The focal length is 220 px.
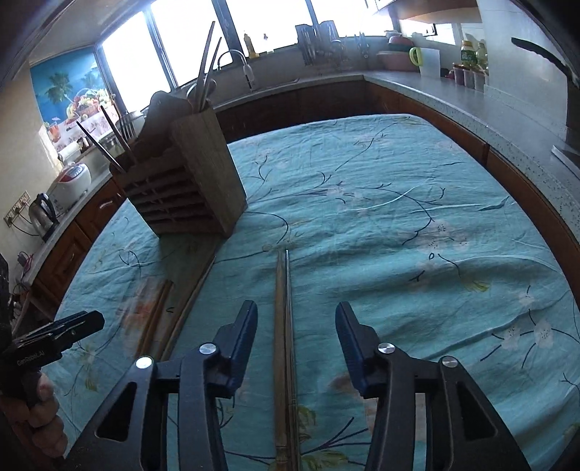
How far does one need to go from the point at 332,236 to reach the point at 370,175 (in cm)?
11.2

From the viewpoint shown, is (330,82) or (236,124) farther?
(236,124)

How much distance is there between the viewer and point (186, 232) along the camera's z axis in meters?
0.263

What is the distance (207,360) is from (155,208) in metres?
0.238

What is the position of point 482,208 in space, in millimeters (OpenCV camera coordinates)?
(200, -43, 173)

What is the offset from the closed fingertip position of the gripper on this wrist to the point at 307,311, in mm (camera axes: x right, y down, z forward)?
(8, 9, 29)

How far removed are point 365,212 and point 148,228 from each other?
0.332 meters

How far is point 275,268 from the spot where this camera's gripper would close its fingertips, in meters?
0.070

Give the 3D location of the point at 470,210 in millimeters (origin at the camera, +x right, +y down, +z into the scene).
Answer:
(182, -39, 176)

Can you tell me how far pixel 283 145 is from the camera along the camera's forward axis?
38.7 centimetres

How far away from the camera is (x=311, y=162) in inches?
12.33

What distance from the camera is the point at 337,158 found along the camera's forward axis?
0.996 feet

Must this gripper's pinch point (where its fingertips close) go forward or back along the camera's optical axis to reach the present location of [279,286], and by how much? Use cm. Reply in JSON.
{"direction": "forward", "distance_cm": 4.9}

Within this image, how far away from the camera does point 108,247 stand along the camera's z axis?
0.327 meters

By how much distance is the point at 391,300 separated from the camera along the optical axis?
5.70 inches

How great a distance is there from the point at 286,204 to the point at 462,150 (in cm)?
29.9

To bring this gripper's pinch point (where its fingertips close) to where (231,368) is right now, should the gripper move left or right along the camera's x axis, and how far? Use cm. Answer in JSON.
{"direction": "left", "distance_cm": 2.4}

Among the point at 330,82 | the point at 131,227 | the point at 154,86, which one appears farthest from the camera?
the point at 154,86

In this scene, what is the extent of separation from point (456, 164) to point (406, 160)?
3.12 inches

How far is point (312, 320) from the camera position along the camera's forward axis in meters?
0.152

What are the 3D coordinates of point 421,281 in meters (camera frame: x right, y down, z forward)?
(0.094, 0.024, 0.146)

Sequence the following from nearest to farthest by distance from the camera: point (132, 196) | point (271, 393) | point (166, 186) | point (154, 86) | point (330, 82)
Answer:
point (271, 393) < point (166, 186) < point (132, 196) < point (330, 82) < point (154, 86)

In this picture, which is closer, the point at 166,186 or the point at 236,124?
the point at 166,186

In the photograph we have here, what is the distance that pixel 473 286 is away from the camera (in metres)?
0.128

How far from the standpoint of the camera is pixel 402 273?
0.509ft

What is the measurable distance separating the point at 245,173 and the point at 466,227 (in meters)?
0.317
